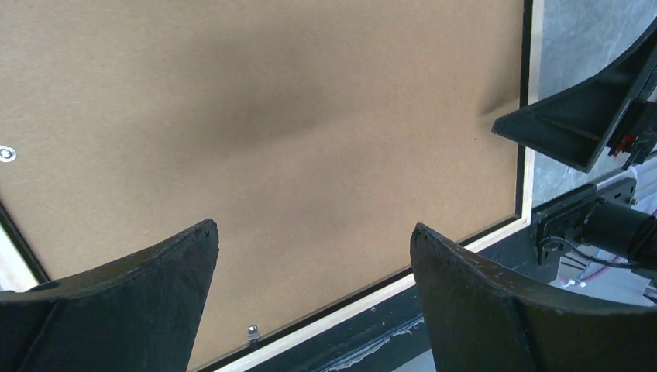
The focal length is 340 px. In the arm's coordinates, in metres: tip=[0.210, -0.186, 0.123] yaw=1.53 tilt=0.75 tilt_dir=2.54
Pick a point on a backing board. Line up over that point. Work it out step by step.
Backing board: at (281, 118)
Going straight down, the gripper lands at: (251, 174)
Gap right in the picture ~ 0.023 m
Gap up in the picture ~ 0.040 m
Picture right, in the arm's axes = (cos(yaw), sin(yaw)) = (cos(1.53), sin(1.53)) = (0.041, 0.999)
Picture up, in the arm's axes = (-sin(yaw), cos(yaw)) = (-0.999, 0.041)
Move = gap right * picture right + gap up * picture up = 0.023 * (0.041, 0.999) + 0.040 * (-0.999, 0.041) = (-0.039, 0.025) m
Goal = tip + move = (0.210, -0.186) + (-0.039, 0.025) = (0.171, -0.161) m
Length of the move = sqrt((-0.039)**2 + 0.025**2) = 0.046 m
Lined up already (within 0.02 m)? 0.046 >= 0.02, so no
